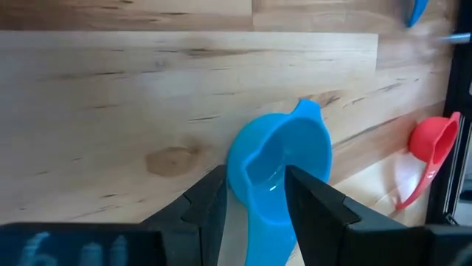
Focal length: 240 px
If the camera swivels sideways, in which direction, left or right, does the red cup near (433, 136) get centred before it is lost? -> right
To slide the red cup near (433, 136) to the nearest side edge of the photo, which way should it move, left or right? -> right
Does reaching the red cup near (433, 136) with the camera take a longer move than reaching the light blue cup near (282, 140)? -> yes
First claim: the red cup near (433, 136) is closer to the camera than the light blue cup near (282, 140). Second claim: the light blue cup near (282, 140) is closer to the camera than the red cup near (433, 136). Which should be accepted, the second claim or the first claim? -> the second claim
